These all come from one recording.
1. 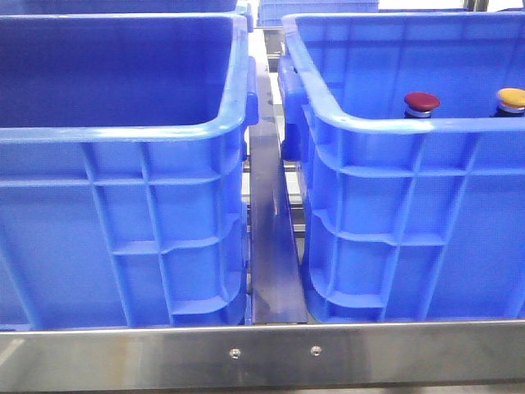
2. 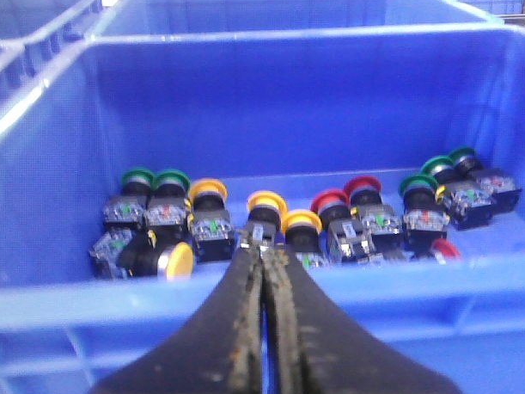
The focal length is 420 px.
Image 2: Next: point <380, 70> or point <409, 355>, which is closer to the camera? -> point <409, 355>
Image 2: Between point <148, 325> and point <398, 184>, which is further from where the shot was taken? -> point <398, 184>
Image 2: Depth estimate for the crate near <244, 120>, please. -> 43.1 cm
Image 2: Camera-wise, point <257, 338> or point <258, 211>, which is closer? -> point <257, 338>
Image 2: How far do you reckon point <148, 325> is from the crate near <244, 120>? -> 31.5 cm
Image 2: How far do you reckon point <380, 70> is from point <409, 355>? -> 31.0 cm
